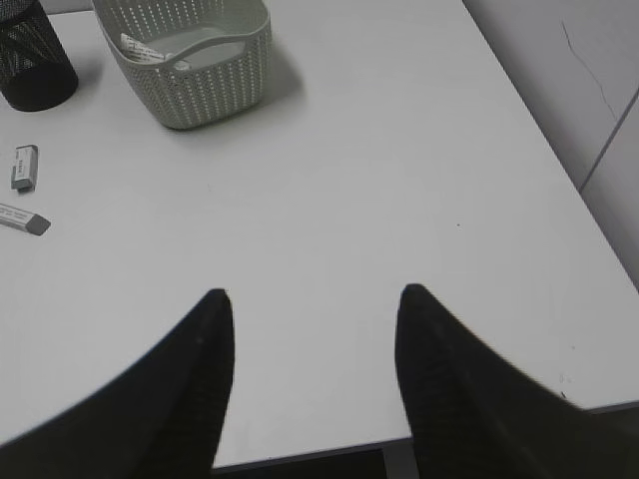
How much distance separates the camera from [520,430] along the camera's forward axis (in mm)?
65

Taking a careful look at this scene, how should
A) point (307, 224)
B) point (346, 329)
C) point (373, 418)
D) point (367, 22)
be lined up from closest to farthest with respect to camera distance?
1. point (373, 418)
2. point (346, 329)
3. point (307, 224)
4. point (367, 22)

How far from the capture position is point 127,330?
1.211 feet

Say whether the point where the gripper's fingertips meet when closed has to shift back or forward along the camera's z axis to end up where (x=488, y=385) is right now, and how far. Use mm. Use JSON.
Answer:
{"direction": "back", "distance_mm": 44}

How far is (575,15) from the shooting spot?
16.66 inches

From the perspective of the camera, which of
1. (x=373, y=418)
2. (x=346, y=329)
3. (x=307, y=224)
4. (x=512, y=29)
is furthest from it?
(x=512, y=29)

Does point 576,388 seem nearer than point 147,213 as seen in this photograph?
Yes

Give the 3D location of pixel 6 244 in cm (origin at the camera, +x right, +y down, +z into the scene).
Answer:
(-27.0, 2.0, 42.3)

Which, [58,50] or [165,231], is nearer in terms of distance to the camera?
[165,231]

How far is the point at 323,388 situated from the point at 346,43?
403 millimetres

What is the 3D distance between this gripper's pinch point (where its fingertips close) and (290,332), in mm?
248

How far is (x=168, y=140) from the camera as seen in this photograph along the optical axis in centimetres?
49.4

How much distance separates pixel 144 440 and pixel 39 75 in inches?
21.75

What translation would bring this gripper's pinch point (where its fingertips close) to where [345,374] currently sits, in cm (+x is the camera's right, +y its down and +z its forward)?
(1.8, 8.1, 22.0)

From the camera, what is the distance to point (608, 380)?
332 mm

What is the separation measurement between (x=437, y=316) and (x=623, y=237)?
37.7 centimetres

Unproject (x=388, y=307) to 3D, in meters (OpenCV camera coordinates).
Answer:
(0.051, 0.065, 0.370)

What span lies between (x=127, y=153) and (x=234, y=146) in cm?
10.5

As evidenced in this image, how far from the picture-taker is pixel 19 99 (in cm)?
52.0

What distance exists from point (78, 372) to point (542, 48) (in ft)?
1.62

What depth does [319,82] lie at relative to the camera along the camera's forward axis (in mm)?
537

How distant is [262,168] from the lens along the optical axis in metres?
0.46

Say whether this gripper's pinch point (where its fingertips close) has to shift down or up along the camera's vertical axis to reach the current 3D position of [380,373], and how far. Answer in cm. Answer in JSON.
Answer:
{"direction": "down", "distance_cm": 8.0}

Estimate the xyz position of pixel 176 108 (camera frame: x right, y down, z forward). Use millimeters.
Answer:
(-139, -108, 469)

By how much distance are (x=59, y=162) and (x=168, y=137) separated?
0.10 m

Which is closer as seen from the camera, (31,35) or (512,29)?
(31,35)

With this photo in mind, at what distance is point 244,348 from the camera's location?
1.168ft
